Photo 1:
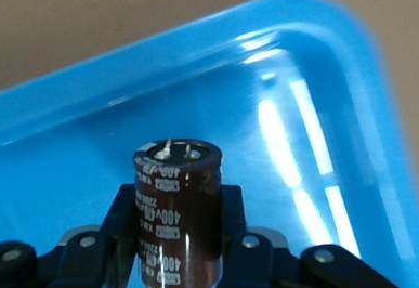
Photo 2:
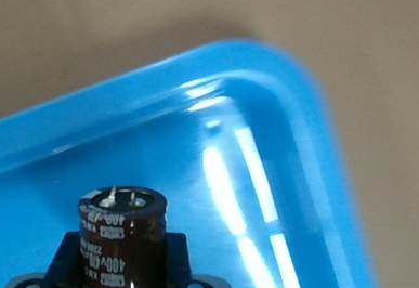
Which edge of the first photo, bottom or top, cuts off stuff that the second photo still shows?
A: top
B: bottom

A: top

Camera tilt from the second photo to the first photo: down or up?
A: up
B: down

B: down

